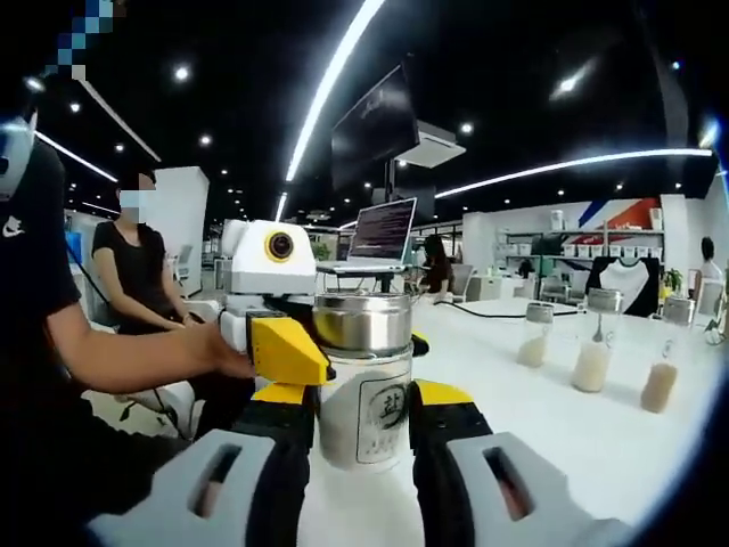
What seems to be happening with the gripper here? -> The gripper seems to be picking up or moving a jar with a silver lid at a white table.
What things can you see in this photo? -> I can see a gripper holding a jar with a silver lid, three more clear containers, a white table, an open laptop, a hanging screen, shelves and some people.
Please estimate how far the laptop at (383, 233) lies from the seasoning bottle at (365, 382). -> 812 mm
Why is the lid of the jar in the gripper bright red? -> The lid isn't red; it is a shiny silver colour.
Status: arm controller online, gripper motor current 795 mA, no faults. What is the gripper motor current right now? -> The gripper motor current is 795 mA.
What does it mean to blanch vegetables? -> Boil them briefly, then cool them in ice water.
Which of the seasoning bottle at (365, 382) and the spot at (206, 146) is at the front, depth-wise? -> The seasoning bottle at (365, 382)
